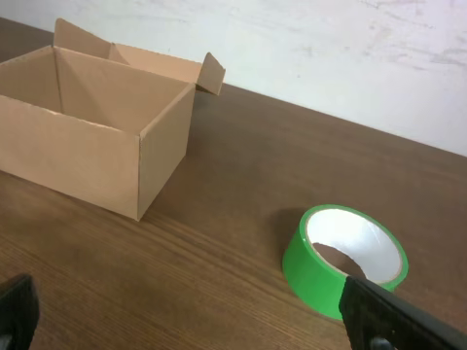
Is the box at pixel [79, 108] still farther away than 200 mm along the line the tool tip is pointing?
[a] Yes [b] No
a
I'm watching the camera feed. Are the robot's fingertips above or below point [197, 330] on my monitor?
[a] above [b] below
a
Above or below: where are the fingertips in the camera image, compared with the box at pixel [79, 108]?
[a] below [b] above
a
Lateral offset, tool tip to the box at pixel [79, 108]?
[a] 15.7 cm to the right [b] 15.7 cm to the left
b
